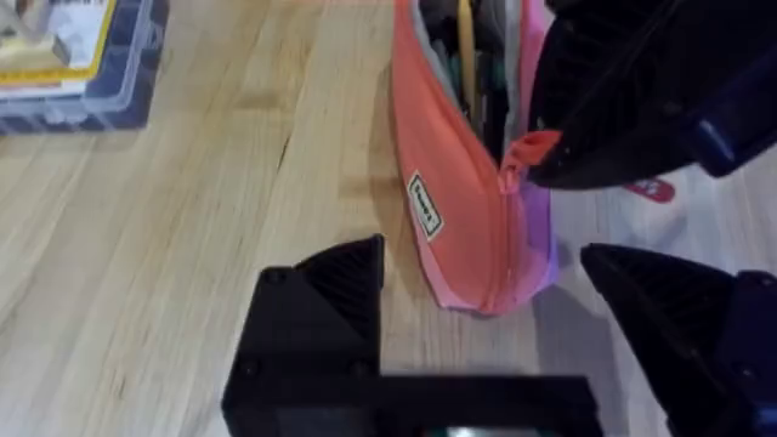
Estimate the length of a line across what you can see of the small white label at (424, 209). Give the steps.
True size ≈ 3.6 cm
Endpoints: (410, 180), (436, 233)
Apparent size = √((436 - 410)² + (233 - 180)²) = 59 px
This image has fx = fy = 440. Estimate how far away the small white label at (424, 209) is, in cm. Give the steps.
Distance = focal length · true size / apparent size = 440 · 3.6 / 59 = 26.8 cm
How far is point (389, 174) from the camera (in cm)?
31.0
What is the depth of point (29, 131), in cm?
32.2
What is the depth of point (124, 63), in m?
0.31
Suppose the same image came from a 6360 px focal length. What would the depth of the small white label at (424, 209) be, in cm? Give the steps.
Distance = focal length · true size / apparent size = 6360 · 3.6 / 59 = 388.1 cm
